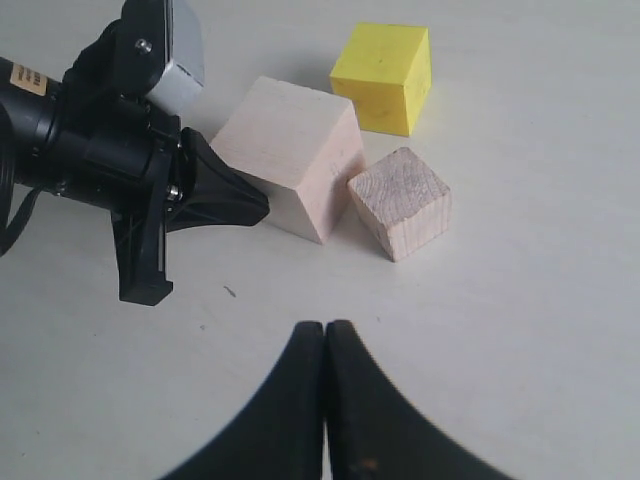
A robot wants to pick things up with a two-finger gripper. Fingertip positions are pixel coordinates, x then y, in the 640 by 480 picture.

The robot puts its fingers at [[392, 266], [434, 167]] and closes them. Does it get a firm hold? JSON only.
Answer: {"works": true}

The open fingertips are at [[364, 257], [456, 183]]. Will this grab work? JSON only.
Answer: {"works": true}

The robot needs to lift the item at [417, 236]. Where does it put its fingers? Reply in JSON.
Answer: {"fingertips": [[358, 242], [450, 184]]}

